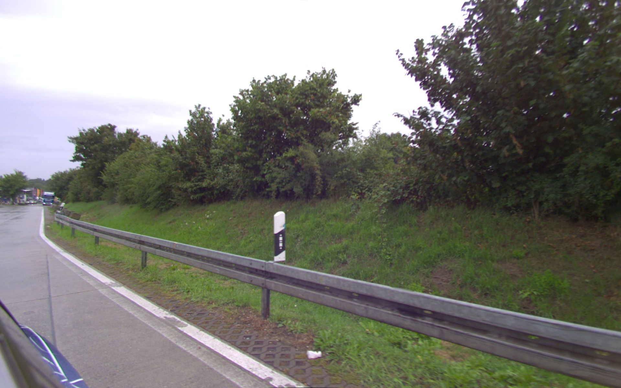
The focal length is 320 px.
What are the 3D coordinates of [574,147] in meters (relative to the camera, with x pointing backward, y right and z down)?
(-5.25, 4.38, -0.71)

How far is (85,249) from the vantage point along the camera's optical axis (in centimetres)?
916

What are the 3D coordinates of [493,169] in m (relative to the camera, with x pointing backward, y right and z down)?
(-6.93, 4.03, -0.49)

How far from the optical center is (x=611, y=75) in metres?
4.16

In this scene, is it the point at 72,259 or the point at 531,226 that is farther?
the point at 72,259

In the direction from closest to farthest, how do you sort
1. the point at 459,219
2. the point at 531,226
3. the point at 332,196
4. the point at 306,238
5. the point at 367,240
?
the point at 531,226 → the point at 459,219 → the point at 367,240 → the point at 306,238 → the point at 332,196

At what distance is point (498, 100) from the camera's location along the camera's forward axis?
5.57m

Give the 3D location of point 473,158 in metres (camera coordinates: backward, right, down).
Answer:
(-6.41, 3.33, -0.67)

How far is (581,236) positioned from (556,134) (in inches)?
62.2

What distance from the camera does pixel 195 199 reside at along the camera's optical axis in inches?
601

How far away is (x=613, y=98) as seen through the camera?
193 inches

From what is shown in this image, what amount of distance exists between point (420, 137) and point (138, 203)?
18.6m

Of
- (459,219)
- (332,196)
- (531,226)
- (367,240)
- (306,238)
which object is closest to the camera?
(531,226)

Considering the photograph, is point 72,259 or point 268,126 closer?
point 72,259

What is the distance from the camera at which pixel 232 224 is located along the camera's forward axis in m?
10.3

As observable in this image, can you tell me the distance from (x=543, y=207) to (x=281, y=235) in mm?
5541

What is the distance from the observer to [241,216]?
1063 cm

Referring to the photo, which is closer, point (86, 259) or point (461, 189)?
point (461, 189)

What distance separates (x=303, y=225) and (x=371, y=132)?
3.89 m

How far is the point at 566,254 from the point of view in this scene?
476cm

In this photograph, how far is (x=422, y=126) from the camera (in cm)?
646

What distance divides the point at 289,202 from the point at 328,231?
2.90 m

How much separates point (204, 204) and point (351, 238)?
9213 mm
